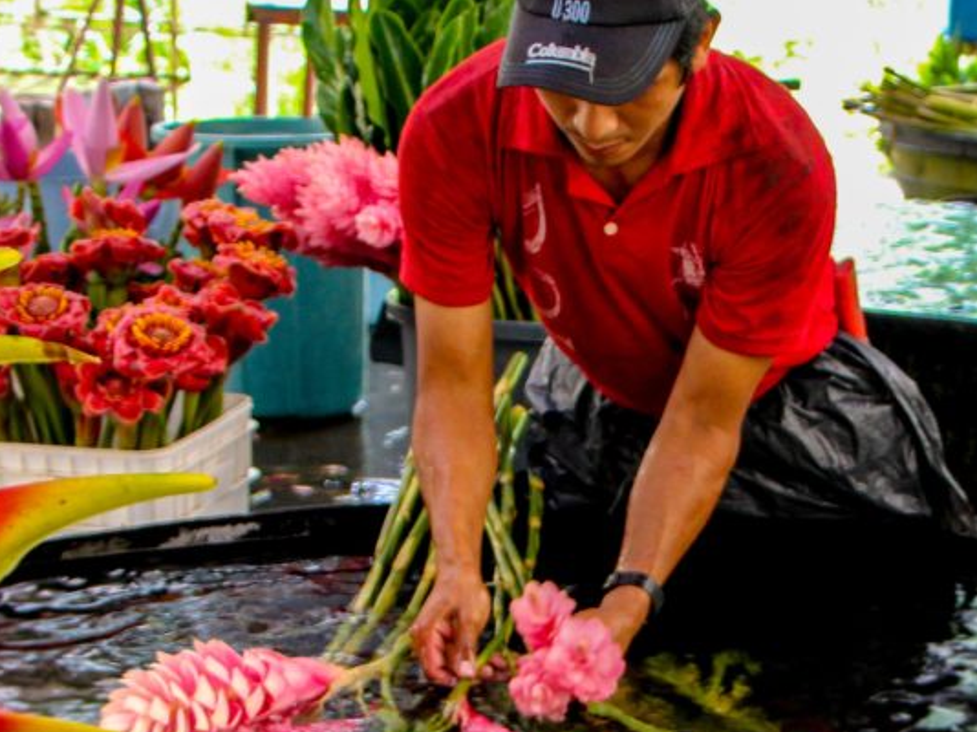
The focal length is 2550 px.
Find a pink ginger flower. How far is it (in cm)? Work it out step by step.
Position in the image: (214, 692)
Opposite edges: (99, 710), (339, 674)
Size in pixels = √((339 - 99)² + (710 - 674)²) = 243 px
Real size ≈ 20.6 cm
Distance from the camera = focal length × real size / size in pixels = 2550 × 20.6 / 243 = 216.2 cm
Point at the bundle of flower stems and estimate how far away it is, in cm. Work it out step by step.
Position in the image: (418, 553)
Opposite edges: (363, 670), (527, 359)
Size in pixels = √((527 - 363)² + (670 - 359)²) = 352 px
Real size ≈ 35.0 cm
Distance from the camera = focal length × real size / size in pixels = 2550 × 35.0 / 352 = 253.6 cm
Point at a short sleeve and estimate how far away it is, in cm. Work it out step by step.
Position in the image: (449, 196)
Opposite edges: (447, 304), (449, 75)
Size in pixels = √((449 - 447)² + (304 - 75)²) = 229 px
Real size ≈ 25.2 cm
Distance from the camera = focal length × real size / size in pixels = 2550 × 25.2 / 229 = 280.6 cm
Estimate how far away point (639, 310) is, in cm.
288.8
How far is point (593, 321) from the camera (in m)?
2.927
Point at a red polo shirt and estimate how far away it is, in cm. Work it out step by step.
Position in the image: (635, 247)
Opposite edges: (399, 183), (831, 262)
Size in pixels = √((831 - 399)² + (262 - 183)²) = 439 px
Real size ≈ 47.7 cm
Distance from the camera = focal length × real size / size in pixels = 2550 × 47.7 / 439 = 277.1 cm
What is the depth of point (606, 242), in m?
2.785
